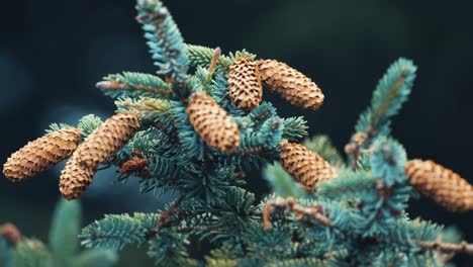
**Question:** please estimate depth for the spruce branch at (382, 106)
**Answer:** 85.0 cm

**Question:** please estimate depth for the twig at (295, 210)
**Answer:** 87.1 cm

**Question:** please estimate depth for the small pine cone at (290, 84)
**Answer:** 101.7 cm

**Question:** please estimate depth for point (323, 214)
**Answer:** 88.2 cm

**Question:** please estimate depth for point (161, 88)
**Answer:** 93.6 cm

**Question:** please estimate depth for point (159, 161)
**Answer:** 99.2 cm

